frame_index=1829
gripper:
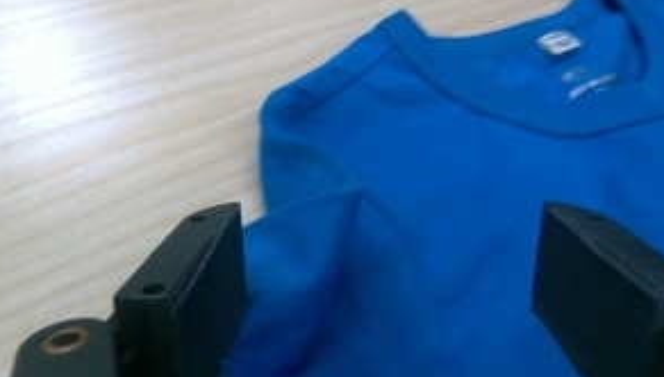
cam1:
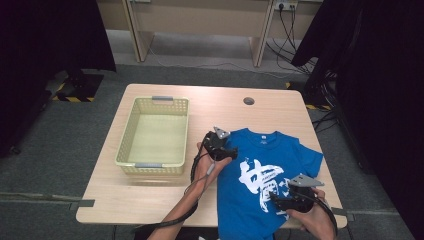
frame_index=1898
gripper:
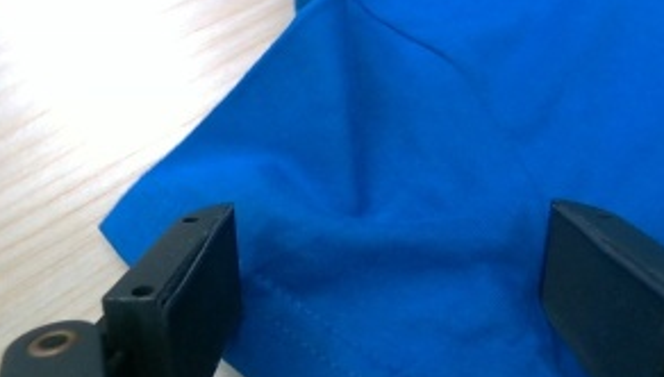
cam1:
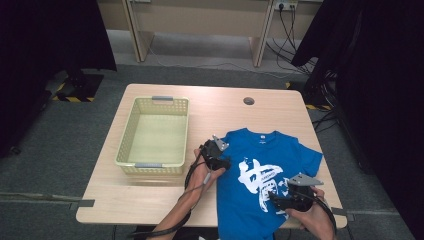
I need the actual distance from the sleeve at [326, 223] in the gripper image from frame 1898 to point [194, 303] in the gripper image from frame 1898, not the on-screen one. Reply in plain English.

Approximately 34 mm.

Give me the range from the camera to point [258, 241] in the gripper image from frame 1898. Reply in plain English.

Looks like 101 mm.

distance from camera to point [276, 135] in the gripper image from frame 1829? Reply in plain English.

Somewhere near 169 mm.

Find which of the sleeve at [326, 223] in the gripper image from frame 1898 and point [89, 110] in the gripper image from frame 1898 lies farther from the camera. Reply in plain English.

Point [89, 110] in the gripper image from frame 1898 is deeper.

